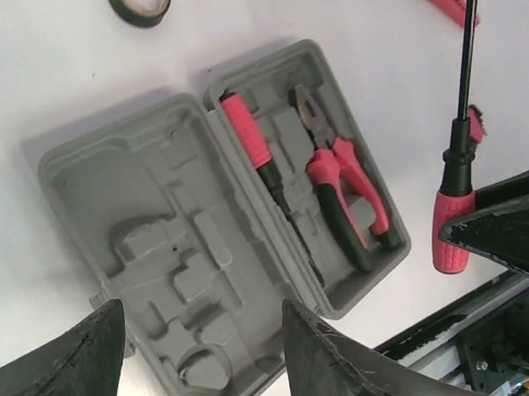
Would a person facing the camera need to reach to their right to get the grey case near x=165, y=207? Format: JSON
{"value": "yes"}
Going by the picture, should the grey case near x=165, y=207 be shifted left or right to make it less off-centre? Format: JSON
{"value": "right"}
